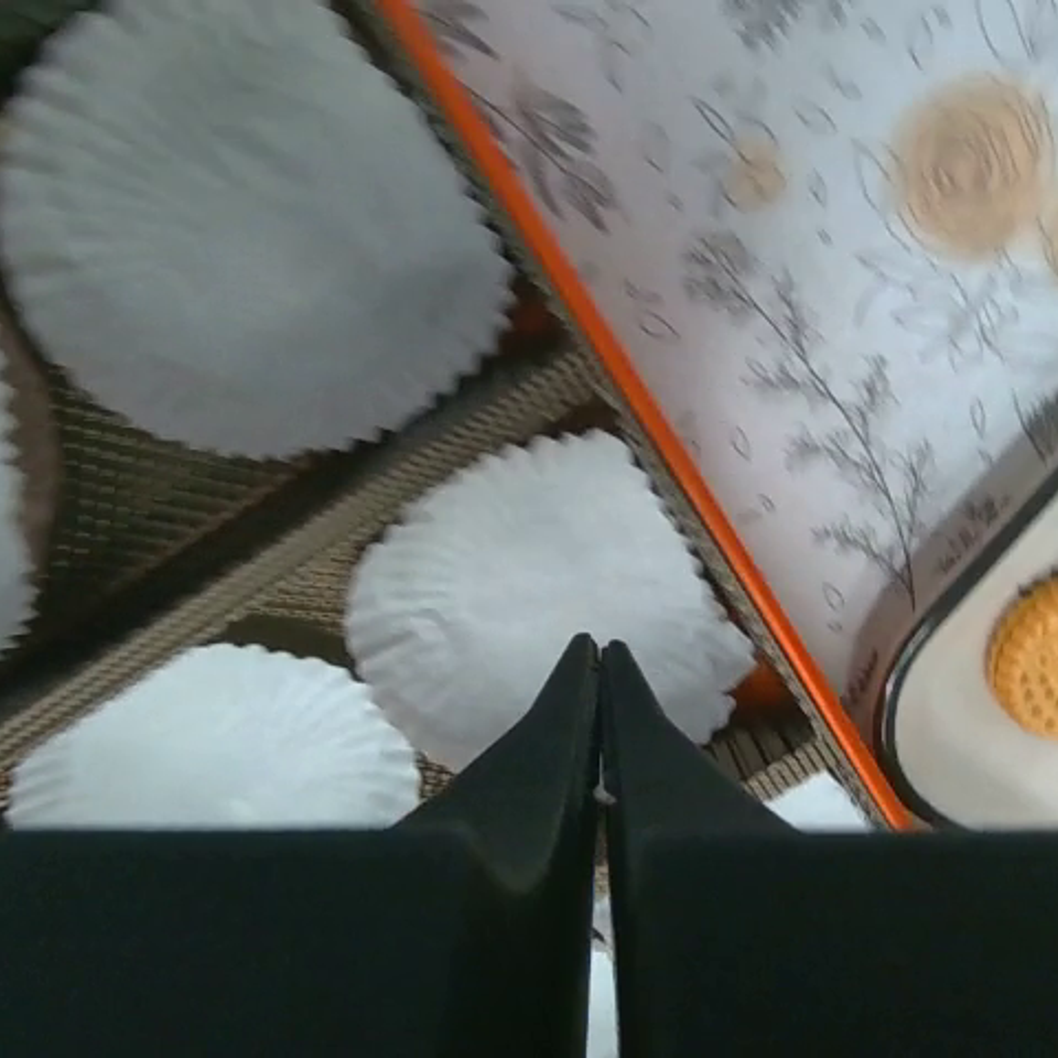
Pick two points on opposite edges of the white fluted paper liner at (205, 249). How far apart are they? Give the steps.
True span ≈ 9.2 cm
Edges: (63, 363), (400, 94)
Span in pixels = sqrt((400 - 63)^2 + (363 - 94)^2) = 431 px
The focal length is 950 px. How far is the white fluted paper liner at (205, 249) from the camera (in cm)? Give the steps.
Distance = focal length * true span / span in pixels = 950 * 9.2 / 431 = 20.3 cm
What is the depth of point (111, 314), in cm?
19.9
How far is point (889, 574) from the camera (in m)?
0.256
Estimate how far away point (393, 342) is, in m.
0.206
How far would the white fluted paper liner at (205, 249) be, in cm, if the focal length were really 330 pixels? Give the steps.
Distance = focal length * true span / span in pixels = 330 * 9.2 / 431 = 7.0 cm
